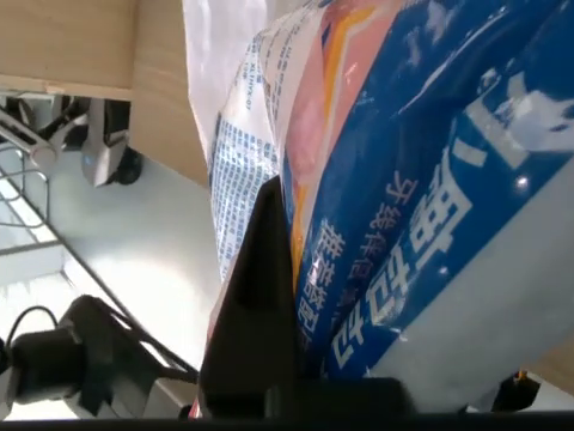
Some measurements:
depth to point (37, 376): 44.1 centimeters
larger camera distance point (46, 266) or point (120, 278): point (46, 266)
farther from viewpoint point (139, 263) vs point (392, 327): point (139, 263)
distance from point (128, 351) to point (46, 266): 271.0 centimeters
shallower of point (128, 351) and point (258, 139): point (258, 139)
3D dist point (392, 327) to point (139, 263): 222.3 centimeters
